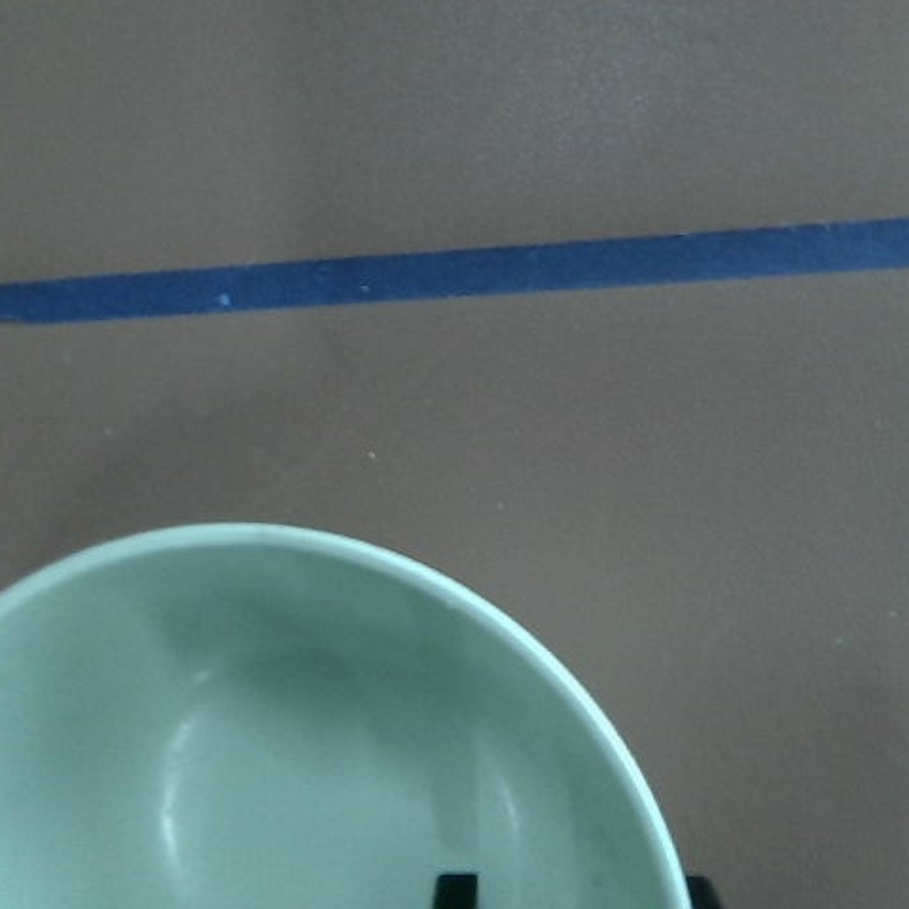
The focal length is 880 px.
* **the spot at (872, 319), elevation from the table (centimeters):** 0.0
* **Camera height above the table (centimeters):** 18.1
